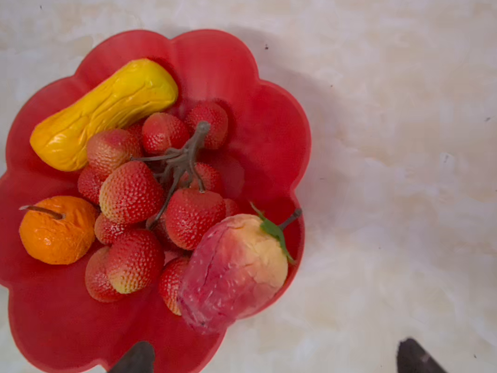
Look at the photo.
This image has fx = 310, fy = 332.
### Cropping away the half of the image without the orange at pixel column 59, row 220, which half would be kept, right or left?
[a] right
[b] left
b

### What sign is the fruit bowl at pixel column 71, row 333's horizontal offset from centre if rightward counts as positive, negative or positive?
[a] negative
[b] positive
a

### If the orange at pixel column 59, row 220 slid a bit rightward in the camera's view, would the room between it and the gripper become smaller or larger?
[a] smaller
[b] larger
a

